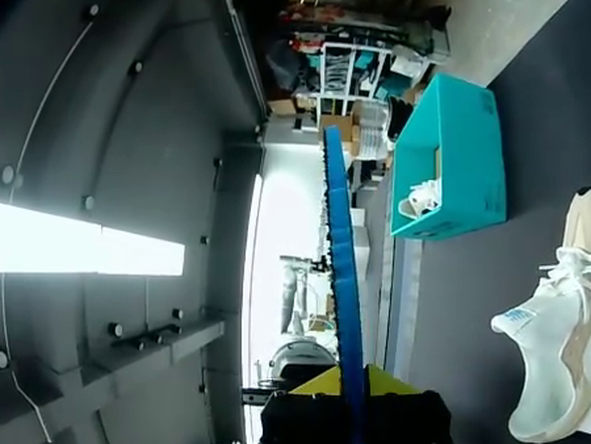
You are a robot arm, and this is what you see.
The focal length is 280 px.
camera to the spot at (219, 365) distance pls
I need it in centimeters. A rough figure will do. Close to 487cm.
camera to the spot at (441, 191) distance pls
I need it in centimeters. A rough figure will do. Close to 40cm.
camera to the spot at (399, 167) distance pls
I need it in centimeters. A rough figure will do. Close to 79cm.
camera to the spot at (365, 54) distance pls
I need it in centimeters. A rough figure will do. Close to 290cm.
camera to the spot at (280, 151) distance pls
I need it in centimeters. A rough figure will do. Close to 536cm.
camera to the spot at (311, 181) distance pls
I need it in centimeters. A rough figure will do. Close to 512cm.
